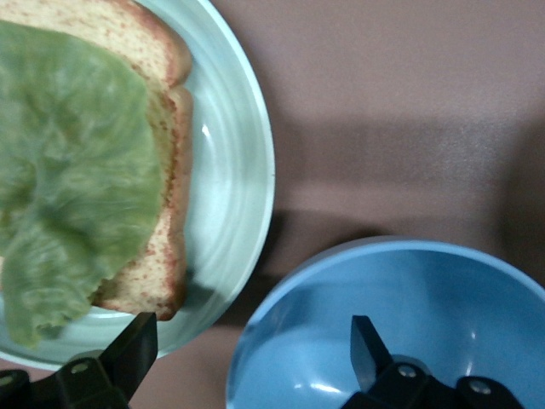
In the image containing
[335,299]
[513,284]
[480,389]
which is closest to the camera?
[480,389]

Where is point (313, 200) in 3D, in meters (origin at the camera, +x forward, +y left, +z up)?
(0.167, -0.019, 0.004)

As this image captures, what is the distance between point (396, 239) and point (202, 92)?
10.5cm

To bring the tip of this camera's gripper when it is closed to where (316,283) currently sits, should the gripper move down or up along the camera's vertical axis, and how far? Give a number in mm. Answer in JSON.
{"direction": "up", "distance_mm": 23}

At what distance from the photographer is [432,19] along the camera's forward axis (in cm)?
14.8

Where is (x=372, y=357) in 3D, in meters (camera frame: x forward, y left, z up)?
(0.116, -0.034, -0.053)

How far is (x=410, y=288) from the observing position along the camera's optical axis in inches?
6.62

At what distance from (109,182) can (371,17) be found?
136mm

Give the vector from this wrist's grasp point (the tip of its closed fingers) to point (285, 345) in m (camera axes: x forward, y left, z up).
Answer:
(0.008, -0.016, -0.010)

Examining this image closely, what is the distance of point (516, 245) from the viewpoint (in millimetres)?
167

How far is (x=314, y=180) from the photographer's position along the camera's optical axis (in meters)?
0.165

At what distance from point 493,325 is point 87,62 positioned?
205mm

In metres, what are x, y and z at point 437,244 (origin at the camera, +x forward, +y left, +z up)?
(0.114, -0.056, -0.012)

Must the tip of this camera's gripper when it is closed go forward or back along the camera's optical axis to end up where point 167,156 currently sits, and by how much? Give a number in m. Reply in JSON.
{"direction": "back", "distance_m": 0.024}

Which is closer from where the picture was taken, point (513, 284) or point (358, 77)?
point (513, 284)

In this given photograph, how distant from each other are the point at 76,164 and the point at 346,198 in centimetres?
12.3

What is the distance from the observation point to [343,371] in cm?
17.9

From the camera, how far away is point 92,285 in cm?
13.8

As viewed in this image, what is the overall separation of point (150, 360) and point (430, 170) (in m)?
0.157

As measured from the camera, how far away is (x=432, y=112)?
156 millimetres

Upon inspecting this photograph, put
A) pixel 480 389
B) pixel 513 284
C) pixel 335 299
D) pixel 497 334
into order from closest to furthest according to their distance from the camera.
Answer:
pixel 480 389, pixel 513 284, pixel 497 334, pixel 335 299

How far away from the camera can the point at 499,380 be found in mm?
144

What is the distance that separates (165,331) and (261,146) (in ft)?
0.346

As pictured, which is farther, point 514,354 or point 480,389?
point 514,354

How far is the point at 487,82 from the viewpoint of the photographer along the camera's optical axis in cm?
15.2

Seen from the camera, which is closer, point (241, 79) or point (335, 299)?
point (241, 79)

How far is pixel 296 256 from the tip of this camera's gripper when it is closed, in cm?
4.4
